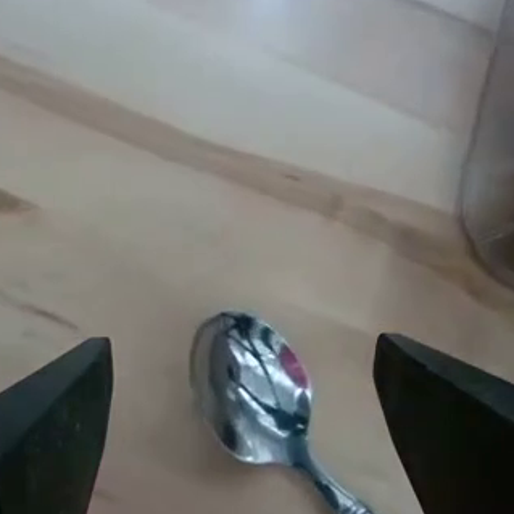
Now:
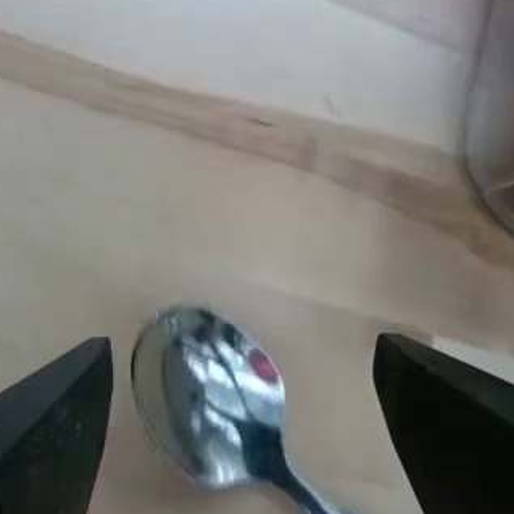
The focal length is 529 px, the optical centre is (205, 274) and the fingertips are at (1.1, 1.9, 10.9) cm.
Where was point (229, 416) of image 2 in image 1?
[260, 401]
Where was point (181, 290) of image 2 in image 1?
[229, 302]
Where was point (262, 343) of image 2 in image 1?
[291, 345]
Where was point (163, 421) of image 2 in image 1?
[211, 397]
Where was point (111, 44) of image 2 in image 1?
[180, 111]
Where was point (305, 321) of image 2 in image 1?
[328, 334]
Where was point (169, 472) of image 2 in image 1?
[211, 446]
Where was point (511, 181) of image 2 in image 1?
[498, 234]
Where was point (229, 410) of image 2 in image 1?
[260, 395]
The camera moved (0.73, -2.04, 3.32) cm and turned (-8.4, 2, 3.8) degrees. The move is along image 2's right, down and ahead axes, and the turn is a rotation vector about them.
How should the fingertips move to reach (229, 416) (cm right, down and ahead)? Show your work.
In image 1: (260, 401)
Lens distortion: small
Without the rotation = (260, 401) rotated by (8.4, -2, -3.8) degrees = (246, 318)
Parallax in y = 318 − 416 = -98 px
Pixels from centre = 318 − 274 = 44 px
Depth = (focal length × move down − pixels from centre × move ahead) / parallax = (529 × (-2.04) − 44 × 3.32) / (-98) = (-1079.16 − 146.08) / (-98) = -1225.24 / (-98) = 12.5 cm
Right of the camera = (x − centre x) × depth / focal length = (229 − 205) × 12.5 / 529 = 0.6 cm
Down from the camera = (y − centre y) × depth / focal length = (416 − 274) × 12.5 / 529 = 3.4 cm
Offset = (right, down, depth) − fingertips = (0.6, 3.4, 12.5) − (1.1, 1.9, 10.9) = (-0.5, 1.5, 1.6) cm
Between the fingers? no
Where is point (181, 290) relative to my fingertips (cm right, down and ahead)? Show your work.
In image 1: (229, 302)
Lens distortion: small
Without the rotation = (229, 302) rotated by (8.4, -2, -3.8) degrees = (210, 223)
Parallax in y = 223 − 290 = -67 px
Pixels from centre = 223 − 274 = -51 px
Depth = (focal length × move down − pixels from centre × move ahead) / parallax = (529 × (-2.04) − (-51) × 3.32) / (-67) = (-1079.16 − (-169.32)) / (-67) = -909.84 / (-67) = 13.6 cm
Right of the camera = (x − centre x) × depth / focal length = (181 − 205) × 13.6 / 529 = -0.6 cm
Down from the camera = (y − centre y) × depth / focal length = (290 − 274) × 13.6 / 529 = 0.4 cm
Offset = (right, down, depth) − fingertips = (-0.6, 0.4, 13.6) − (1.1, 1.9, 10.9) = (-1.7, -1.5, 2.7) cm
Between the fingers? no
